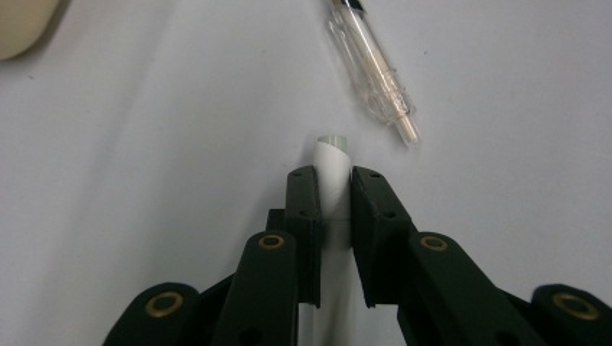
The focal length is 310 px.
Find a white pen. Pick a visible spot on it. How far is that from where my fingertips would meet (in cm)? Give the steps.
Where the fingertips would meet: pixel (332, 193), depth: about 11.4 cm
White pen: pixel (381, 90), depth: about 11.8 cm
Ahead = object depth - fingertip depth = 11.8 - 11.4 = 0.4 cm
Right of the fingertips: about 1.9 cm
Down from the fingertips: about -3.9 cm
Distance = sqrt(ahead^2 + right^2 + down^2) = sqrt(0.4^2 + 1.9^2 + (-3.9)^2) = 4.4 cm
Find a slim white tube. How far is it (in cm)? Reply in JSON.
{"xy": [334, 325], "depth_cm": 8.5}
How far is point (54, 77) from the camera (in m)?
0.129
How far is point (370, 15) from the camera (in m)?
0.132
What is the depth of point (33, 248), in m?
0.119
